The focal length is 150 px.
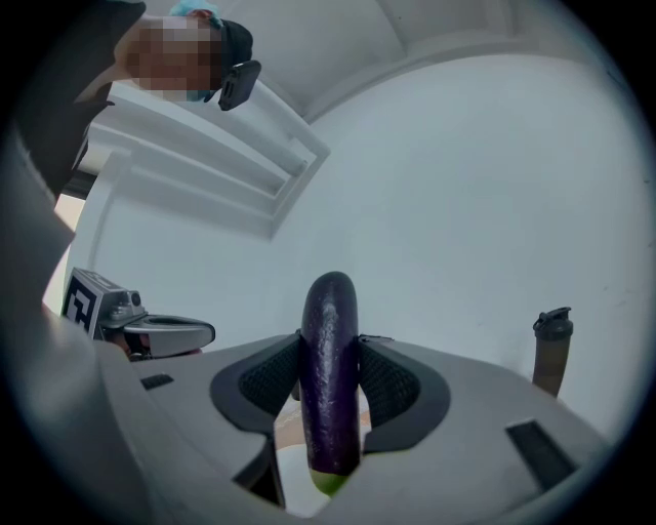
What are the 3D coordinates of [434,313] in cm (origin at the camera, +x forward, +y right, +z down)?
(42.4, 33.4, 16.8)

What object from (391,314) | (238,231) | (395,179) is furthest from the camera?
(238,231)

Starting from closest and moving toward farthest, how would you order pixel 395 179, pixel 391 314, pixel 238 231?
pixel 391 314 < pixel 395 179 < pixel 238 231

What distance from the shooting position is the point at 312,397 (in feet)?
0.274

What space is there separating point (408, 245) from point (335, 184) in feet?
1.605

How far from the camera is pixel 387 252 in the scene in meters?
0.549

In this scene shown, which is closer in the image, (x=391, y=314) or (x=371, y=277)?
(x=391, y=314)

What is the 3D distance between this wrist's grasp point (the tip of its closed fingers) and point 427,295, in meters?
0.474

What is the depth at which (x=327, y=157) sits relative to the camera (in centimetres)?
83.0

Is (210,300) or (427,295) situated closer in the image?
(427,295)

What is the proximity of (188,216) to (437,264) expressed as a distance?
1.124 m

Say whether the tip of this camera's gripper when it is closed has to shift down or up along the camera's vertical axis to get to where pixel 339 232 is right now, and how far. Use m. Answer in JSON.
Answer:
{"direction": "up", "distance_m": 0.180}

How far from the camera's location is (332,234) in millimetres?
714

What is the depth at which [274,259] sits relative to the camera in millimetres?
960

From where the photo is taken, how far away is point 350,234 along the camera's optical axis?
2.158 feet

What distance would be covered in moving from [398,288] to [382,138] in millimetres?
705

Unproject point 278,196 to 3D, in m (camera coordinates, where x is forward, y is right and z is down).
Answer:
(1.074, -0.377, -0.476)

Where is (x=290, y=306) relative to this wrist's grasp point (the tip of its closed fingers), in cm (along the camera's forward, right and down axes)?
(69.9, -20.1, 19.4)

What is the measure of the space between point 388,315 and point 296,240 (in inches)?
23.91

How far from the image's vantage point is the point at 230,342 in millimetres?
666

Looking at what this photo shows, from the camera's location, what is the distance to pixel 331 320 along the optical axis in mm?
103

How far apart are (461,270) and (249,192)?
123.4 centimetres

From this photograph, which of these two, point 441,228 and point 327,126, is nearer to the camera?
point 441,228

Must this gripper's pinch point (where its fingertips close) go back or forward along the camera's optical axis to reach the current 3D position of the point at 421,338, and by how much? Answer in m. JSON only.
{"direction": "forward", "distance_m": 0.323}

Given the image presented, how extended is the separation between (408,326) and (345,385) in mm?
473

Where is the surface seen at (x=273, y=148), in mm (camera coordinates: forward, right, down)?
(759, -325, -654)

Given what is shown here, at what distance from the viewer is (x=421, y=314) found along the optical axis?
446mm
